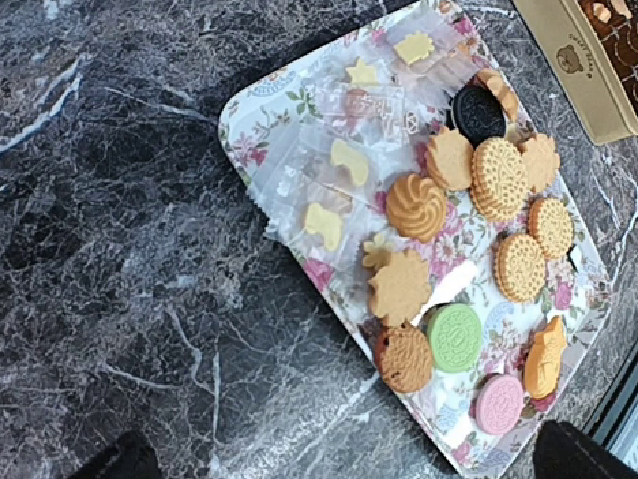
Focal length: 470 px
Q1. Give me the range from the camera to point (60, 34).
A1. 0.208 m

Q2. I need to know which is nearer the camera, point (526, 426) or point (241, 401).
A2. point (241, 401)

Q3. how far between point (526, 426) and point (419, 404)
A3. 0.102 m

